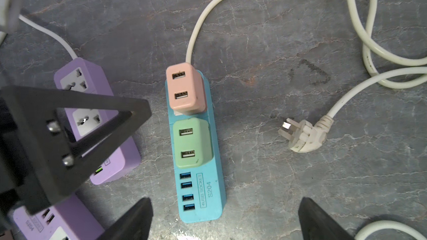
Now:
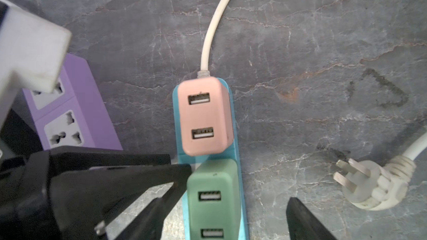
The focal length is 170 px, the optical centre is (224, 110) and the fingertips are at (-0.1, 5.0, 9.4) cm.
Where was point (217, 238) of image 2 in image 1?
[191, 157]
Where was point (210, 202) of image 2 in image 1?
[187, 135]
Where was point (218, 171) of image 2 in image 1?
[191, 117]
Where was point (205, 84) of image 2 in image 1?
[182, 66]
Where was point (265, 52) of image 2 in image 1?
[231, 52]
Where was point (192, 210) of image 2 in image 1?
[176, 141]
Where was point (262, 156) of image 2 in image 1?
[232, 126]
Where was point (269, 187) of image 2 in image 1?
[238, 148]
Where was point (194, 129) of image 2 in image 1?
[176, 93]
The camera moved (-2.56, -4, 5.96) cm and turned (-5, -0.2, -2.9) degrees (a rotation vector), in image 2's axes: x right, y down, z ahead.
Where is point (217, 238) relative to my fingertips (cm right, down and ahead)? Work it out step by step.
Same point in image 1: (191, 157)
Lens distortion: small
Without the rotation = (191, 157) rotated by (5, 0.2, 2.9) degrees = (190, 140)
Disparity in y = 140 - 238 = -98 px
Pixels from centre = 140 - 110 = 30 px
Depth = (focal length * move down - pixels from centre * move ahead) / disparity = (170 * (-4) - 30 * 5.96) / (-98) = (-680 - 178.8) / (-98) = -858.8 / (-98) = 8.8 cm
Right of the camera: about -0.4 cm
Down from the camera: about 6.2 cm
Offset = (right, down, depth) - fingertips = (-0.4, 6.2, 8.8) - (-0.1, 5.0, 9.4) = (-0.3, 1.2, -0.6) cm
Is that point where the fingertips would close? yes
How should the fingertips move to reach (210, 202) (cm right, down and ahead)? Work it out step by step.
Same point in image 1: (187, 135)
Lens distortion: small
Without the rotation = (187, 135) rotated by (5, 0.2, 2.9) degrees = (187, 118)
Disparity in y = 118 - 202 = -84 px
Pixels from centre = 118 - 110 = 8 px
Depth = (focal length * move down - pixels from centre * move ahead) / disparity = (170 * (-4) - 8 * 5.96) / (-84) = (-680 - 47.68) / (-84) = -727.68 / (-84) = 8.7 cm
Right of the camera: about -0.7 cm
Down from the camera: about 4.4 cm
Offset = (right, down, depth) - fingertips = (-0.7, 4.4, 8.7) - (-0.1, 5.0, 9.4) = (-0.6, -0.6, -0.7) cm
Is that point where the fingertips would close? yes
